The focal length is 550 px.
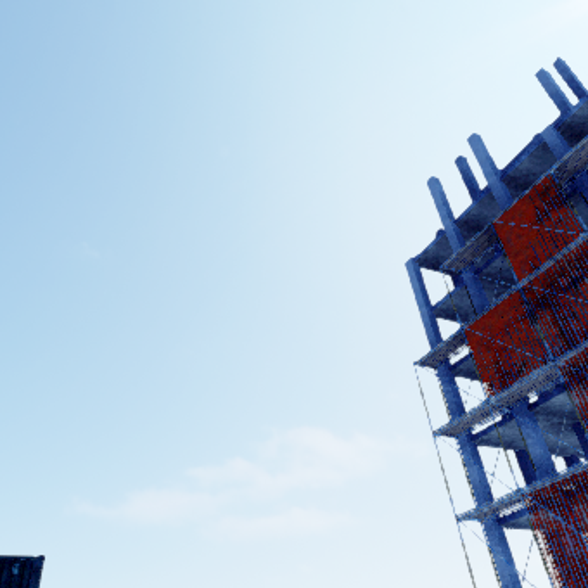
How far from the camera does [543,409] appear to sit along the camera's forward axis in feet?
90.9

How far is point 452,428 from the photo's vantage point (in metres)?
29.5

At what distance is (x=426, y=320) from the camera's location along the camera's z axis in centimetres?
3478

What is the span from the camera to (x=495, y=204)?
1311 inches

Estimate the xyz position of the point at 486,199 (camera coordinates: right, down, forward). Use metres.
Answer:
(11.40, -5.90, 32.84)

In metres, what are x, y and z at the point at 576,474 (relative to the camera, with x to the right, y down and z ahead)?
(11.29, 6.96, 23.69)

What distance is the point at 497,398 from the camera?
2667 centimetres

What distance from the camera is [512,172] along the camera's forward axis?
102 ft

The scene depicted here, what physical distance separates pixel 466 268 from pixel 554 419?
895 centimetres

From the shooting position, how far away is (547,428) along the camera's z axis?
29909mm

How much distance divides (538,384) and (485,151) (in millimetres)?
14513

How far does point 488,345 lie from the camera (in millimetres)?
27615

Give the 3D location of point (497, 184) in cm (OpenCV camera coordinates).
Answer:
(1155, -655, 3147)

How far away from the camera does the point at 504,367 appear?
26.6 m
